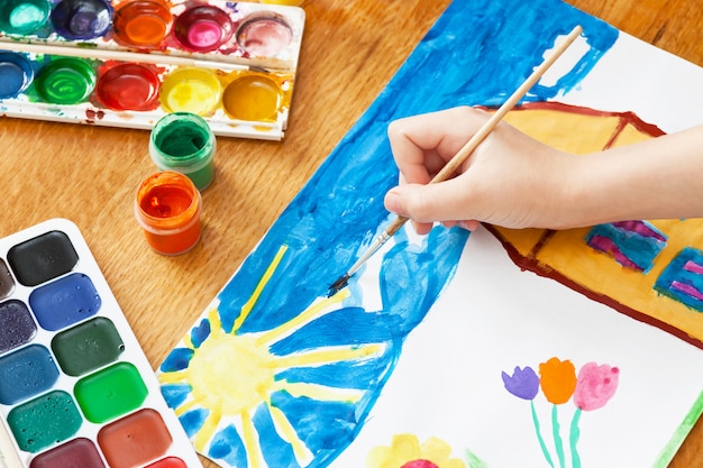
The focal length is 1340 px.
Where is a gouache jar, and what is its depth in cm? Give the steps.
Position in the image: (169, 212)
Endpoints: (162, 172), (176, 254)
Apparent size = √((176 - 162)² + (254 - 172)²) = 83 px
Actual size ≈ 3.9 cm
Distance = focal length · actual size / apparent size = 1340 · 3.9 / 83 = 63.0 cm
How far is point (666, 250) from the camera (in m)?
0.63
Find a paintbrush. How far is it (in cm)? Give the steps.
Position in the image: (463, 154)
Endpoints: (330, 295), (582, 28)
Apparent size = √((582 - 330)² + (295 - 28)²) = 367 px
Actual size ≈ 16.5 cm
Distance = focal length · actual size / apparent size = 1340 · 16.5 / 367 = 60.2 cm
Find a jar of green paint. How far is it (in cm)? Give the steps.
Position in the image: (184, 147)
Endpoints: (161, 118), (211, 181)
Apparent size = √((211 - 161)² + (181 - 118)²) = 80 px
Actual size ≈ 3.8 cm
Distance = focal length · actual size / apparent size = 1340 · 3.8 / 80 = 63.6 cm
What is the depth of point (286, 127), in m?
0.66
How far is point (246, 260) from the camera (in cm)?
62.7
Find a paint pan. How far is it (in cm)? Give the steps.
Position in the image: (129, 88)
Endpoints: (97, 86), (160, 88)
Apparent size = √((160 - 97)² + (88 - 86)²) = 63 px
Actual size ≈ 3.1 cm
Distance = focal length · actual size / apparent size = 1340 · 3.1 / 63 = 65.9 cm
